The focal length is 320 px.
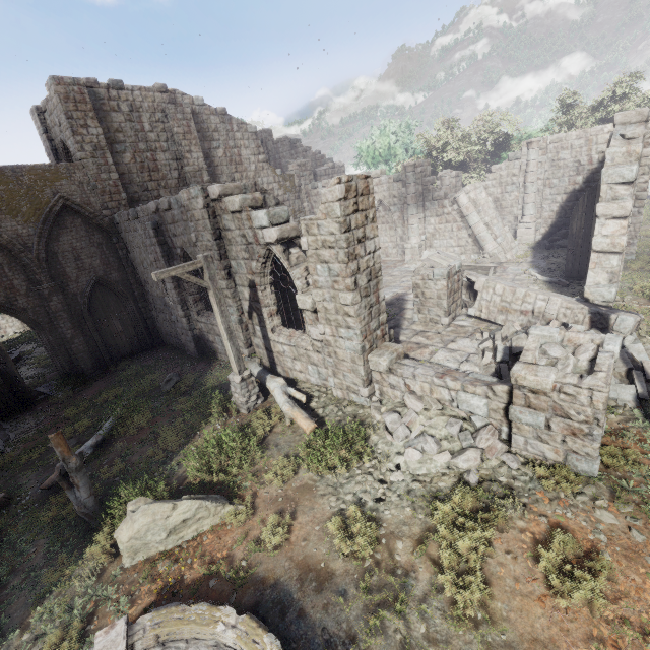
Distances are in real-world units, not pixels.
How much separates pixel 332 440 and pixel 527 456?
384 cm

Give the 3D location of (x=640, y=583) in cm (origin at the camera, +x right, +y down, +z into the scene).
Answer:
(409, 335, 421)

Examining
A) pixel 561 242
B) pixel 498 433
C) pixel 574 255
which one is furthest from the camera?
pixel 561 242

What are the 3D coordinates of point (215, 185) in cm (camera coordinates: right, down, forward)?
(-328, -419, 975)

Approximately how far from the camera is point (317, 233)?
24.8ft

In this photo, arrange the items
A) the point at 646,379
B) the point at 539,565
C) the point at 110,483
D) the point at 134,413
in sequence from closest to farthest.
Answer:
the point at 539,565 → the point at 646,379 → the point at 110,483 → the point at 134,413

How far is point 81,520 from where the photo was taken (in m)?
7.23

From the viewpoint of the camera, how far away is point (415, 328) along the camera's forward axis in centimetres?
1217

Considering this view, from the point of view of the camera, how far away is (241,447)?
800cm

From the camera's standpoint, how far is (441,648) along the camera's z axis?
399 cm

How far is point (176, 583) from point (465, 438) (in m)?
5.80

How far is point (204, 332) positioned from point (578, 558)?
14.0 m

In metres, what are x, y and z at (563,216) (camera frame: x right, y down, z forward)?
(14.68, -6.67, 20.03)

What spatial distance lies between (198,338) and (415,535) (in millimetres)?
12987

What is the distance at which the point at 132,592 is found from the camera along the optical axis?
5.52 meters

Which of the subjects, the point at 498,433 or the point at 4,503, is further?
the point at 4,503

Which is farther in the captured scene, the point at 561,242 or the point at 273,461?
the point at 561,242

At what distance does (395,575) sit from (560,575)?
87.0 inches

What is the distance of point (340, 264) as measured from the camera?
748 cm

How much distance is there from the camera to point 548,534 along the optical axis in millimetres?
4930

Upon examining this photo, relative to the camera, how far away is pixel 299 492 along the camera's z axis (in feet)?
21.9

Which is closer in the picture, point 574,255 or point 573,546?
point 573,546

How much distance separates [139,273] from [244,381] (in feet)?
37.9
